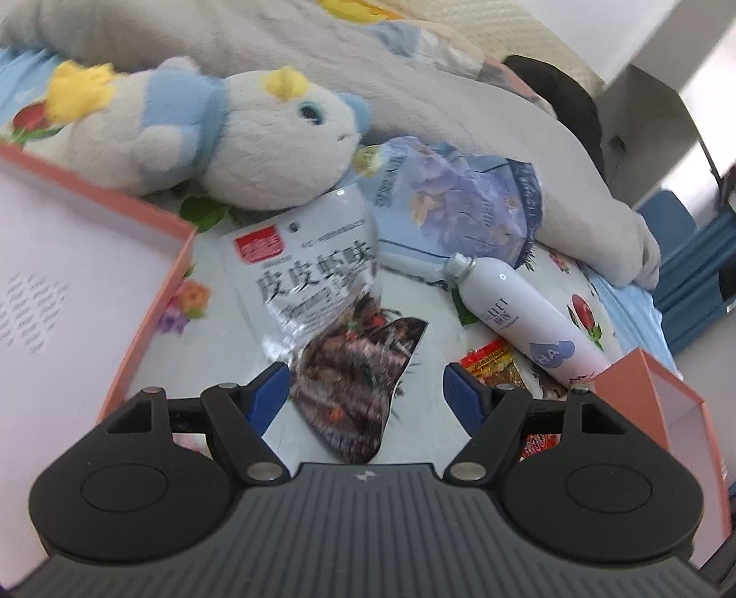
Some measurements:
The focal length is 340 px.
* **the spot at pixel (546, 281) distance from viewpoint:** 0.457 m
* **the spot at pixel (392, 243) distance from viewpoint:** 0.294 m
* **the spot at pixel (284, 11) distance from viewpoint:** 0.380 m
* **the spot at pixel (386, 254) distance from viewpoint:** 0.291 m
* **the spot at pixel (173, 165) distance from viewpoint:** 0.181 m
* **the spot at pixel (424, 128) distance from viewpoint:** 0.370 m
